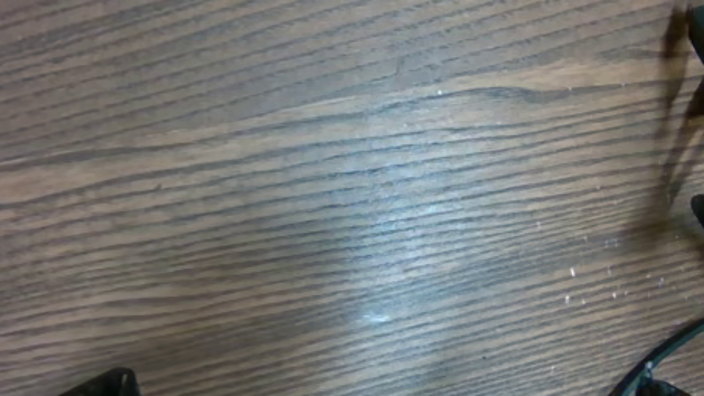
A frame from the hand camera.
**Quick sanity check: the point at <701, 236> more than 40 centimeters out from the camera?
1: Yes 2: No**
2

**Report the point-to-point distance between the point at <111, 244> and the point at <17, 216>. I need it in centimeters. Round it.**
3 centimeters

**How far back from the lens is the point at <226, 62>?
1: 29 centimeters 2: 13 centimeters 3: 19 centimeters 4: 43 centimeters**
3

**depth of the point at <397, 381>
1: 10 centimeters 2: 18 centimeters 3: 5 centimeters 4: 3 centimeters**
2

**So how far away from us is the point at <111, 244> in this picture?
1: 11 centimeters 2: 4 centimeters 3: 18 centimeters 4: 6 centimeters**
3

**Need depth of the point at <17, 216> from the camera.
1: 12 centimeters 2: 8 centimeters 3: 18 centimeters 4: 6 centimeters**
3

